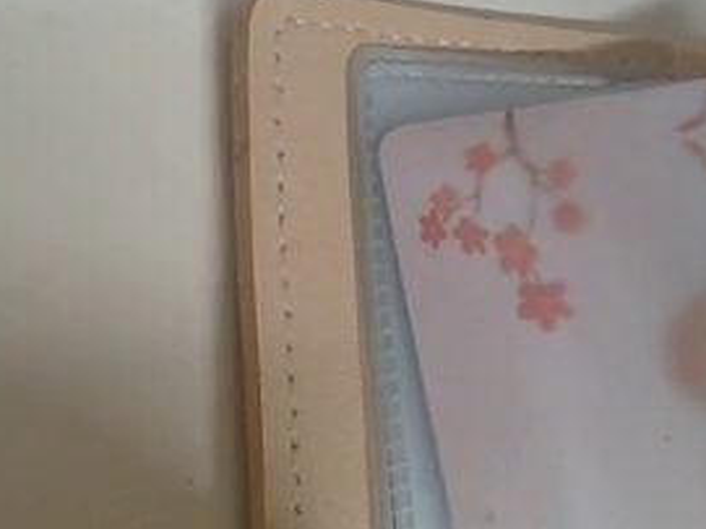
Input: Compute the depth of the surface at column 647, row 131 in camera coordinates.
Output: 0.116 m
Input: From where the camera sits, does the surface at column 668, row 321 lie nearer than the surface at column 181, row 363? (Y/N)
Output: N
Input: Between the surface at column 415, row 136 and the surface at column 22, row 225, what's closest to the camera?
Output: the surface at column 22, row 225
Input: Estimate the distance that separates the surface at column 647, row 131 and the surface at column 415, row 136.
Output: 0.029 m
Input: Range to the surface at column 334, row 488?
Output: 0.099 m
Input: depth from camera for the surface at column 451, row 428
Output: 0.104 m
